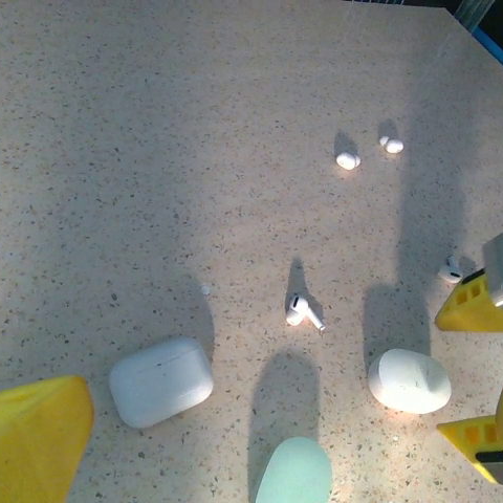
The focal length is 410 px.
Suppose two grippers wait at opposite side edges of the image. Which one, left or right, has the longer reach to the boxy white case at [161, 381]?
Right
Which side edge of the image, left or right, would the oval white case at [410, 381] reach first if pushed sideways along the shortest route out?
Right
